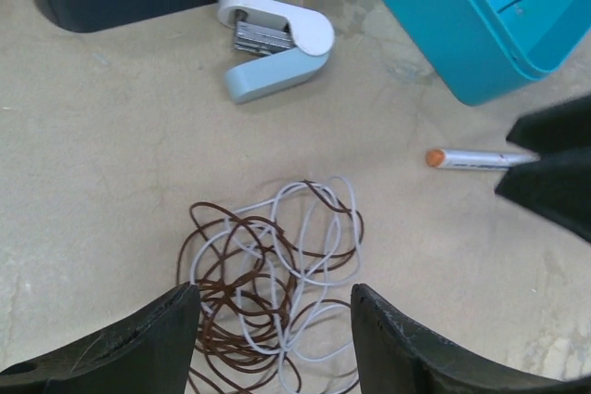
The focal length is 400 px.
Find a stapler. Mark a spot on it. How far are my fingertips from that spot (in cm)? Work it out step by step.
Where the fingertips would meet: pixel (273, 293), depth ≈ 14.8 cm
Stapler: pixel (284, 31), depth ≈ 22.7 cm
Forward = object depth - fingertip depth = 22.7 - 14.8 = 7.9 cm
Right of the fingertips ≈ 0.2 cm
Down from the fingertips ≈ -13.6 cm
Straight-line distance = √(forward² + right² + down²) = √(7.9² + 0.2² + (-13.6)²) = 15.7 cm
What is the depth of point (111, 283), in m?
0.212
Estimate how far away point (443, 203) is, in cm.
28.6
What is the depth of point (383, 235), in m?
0.268
